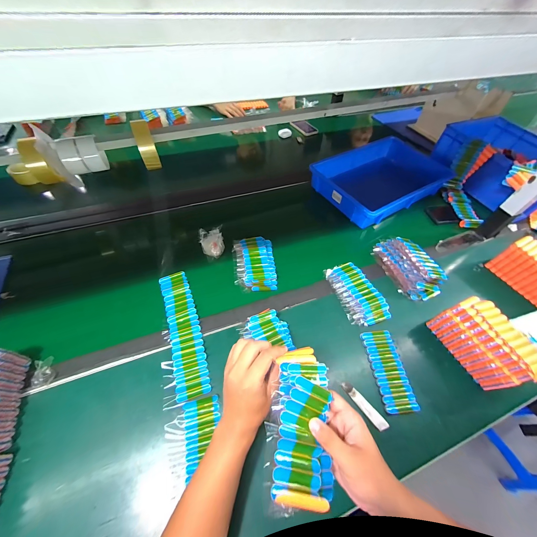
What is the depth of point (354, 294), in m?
0.55
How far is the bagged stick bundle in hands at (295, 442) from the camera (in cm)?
29.7
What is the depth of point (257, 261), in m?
0.60
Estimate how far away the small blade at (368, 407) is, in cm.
43.8
